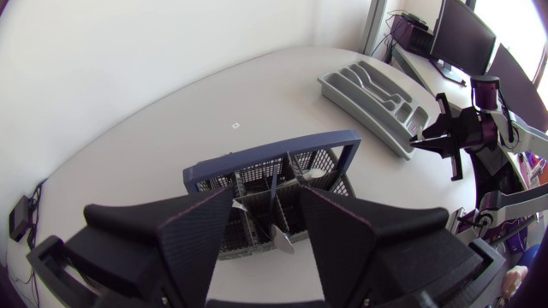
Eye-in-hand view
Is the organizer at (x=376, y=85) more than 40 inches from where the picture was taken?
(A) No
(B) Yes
(A)
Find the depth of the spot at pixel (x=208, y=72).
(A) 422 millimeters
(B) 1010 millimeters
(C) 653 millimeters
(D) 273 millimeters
(C)
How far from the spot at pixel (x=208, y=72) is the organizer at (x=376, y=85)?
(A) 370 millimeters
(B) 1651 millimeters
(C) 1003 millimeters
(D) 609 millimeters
(D)
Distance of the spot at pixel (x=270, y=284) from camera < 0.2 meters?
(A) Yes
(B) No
(B)
